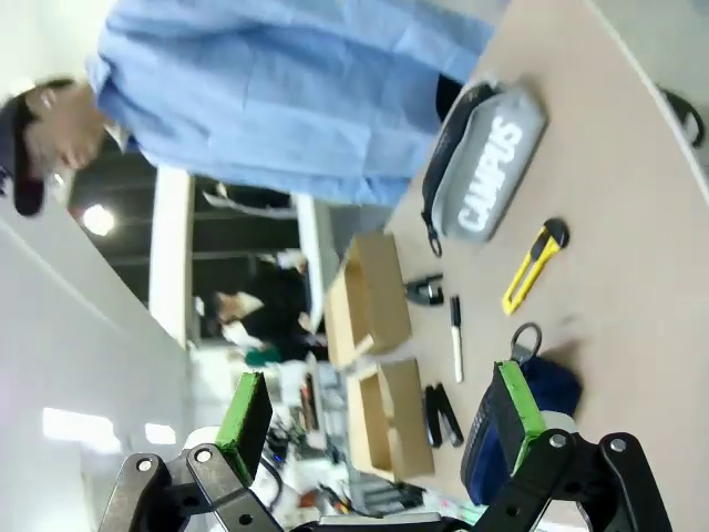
greater camera distance (the box at column 393, row 427, the navy pouch at column 553, row 387): the box
greater camera distance (the marker at column 455, row 339, pixel column 153, row 499): the marker at column 455, row 339
greater camera distance (pixel column 248, row 453, pixel column 700, row 276): pixel column 700, row 276
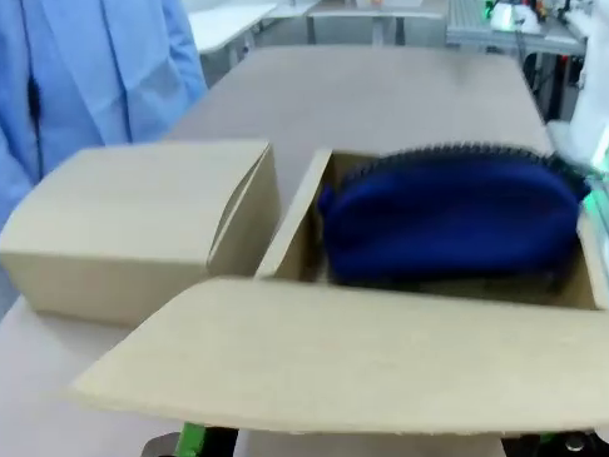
greater camera distance (the pouch at column 446, row 218, pixel column 572, row 1): pixel column 572, row 1
greater camera distance (the smaller box at column 133, row 232, pixel column 156, row 16): pixel column 156, row 16
greater camera distance (pixel column 112, row 56, pixel column 204, row 195): pixel column 112, row 56
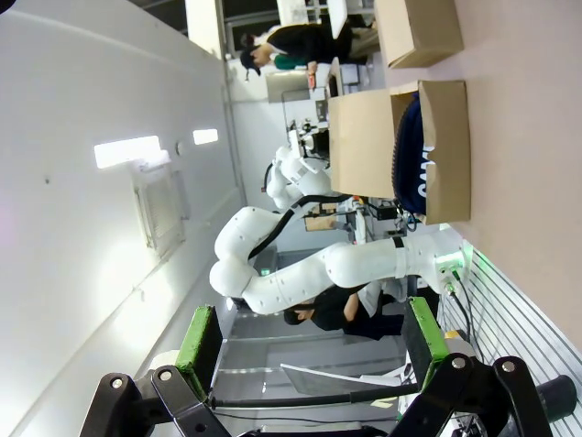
greater camera distance (the box at column 446, row 149, pixel column 80, row 180): pixel column 80, row 180
greater camera distance (pixel column 187, row 12, pixel column 221, row 381): pixel column 187, row 12
greater camera distance (pixel column 197, row 252, pixel column 75, row 112): pixel column 197, row 252
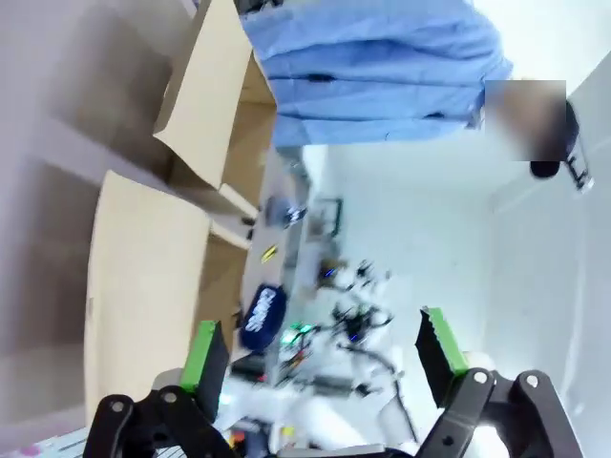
greater camera distance (the navy pouch at column 263, row 316, pixel column 478, row 319): pixel column 478, row 319
greater camera distance (pixel column 20, row 239, pixel column 424, row 287): pixel column 424, row 287
greater camera distance (pixel column 330, row 62, pixel column 41, row 154): pixel column 330, row 62
